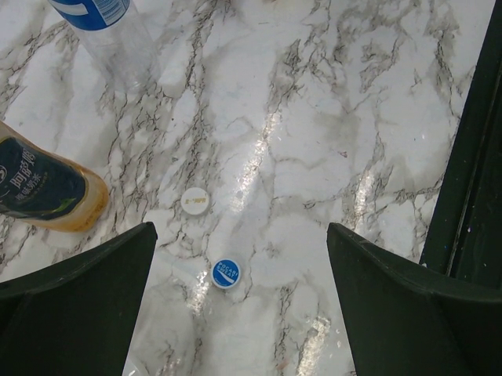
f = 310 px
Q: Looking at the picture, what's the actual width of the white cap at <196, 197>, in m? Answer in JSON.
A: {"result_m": 0.028}
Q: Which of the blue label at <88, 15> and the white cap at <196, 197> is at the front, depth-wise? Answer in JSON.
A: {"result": "blue label"}
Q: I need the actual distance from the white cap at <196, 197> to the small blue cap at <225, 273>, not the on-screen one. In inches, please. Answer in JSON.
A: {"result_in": 3.2}
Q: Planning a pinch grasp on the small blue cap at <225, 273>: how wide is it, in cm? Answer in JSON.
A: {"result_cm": 2.7}
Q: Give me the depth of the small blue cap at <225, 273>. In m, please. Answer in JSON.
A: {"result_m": 0.289}
